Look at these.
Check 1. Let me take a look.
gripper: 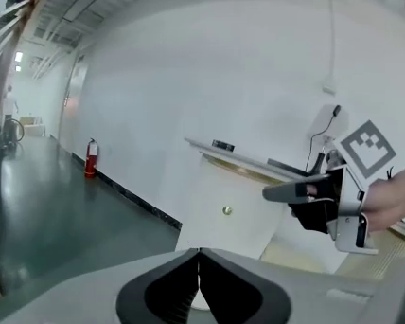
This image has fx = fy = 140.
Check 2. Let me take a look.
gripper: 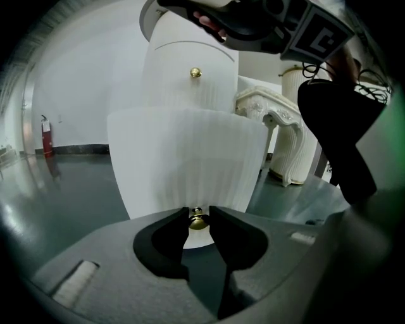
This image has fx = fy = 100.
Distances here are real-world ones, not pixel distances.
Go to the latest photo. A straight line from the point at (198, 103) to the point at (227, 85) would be 0.118 m long.
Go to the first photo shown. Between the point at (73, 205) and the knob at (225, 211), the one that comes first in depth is the knob at (225, 211).
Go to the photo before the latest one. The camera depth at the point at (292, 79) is 0.772 m.
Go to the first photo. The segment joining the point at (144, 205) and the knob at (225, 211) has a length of 1.100 m.
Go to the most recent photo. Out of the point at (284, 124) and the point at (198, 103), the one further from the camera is the point at (284, 124).
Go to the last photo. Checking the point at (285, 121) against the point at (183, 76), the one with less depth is the point at (183, 76).
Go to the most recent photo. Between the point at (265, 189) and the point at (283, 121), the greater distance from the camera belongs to the point at (265, 189).
